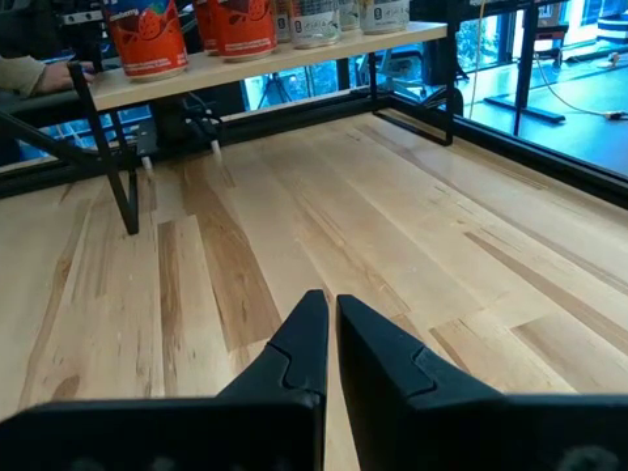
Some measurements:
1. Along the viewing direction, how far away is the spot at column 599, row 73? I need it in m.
3.70
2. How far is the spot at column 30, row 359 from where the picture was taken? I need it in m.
0.31
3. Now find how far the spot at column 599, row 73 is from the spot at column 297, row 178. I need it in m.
4.23
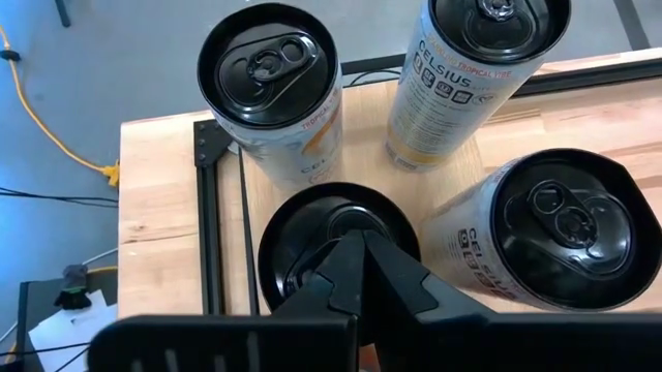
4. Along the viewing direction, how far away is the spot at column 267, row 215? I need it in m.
0.27
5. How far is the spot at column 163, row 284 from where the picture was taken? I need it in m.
0.41
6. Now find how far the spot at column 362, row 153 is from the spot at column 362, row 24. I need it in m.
1.38
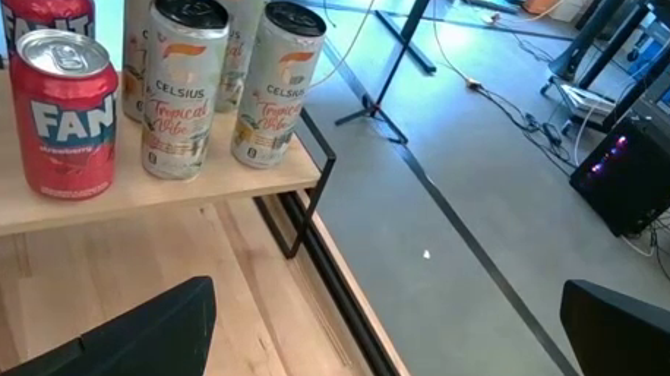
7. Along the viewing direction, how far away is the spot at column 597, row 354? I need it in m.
0.09
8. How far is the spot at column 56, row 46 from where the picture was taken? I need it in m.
0.33
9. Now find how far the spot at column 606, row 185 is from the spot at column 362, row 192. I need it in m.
1.51
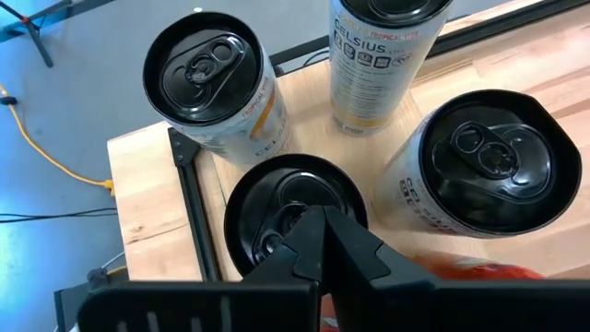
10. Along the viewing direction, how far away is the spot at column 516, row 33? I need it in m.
0.42
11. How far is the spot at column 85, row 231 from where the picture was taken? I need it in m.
1.37
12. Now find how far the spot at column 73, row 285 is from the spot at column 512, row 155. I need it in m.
1.71
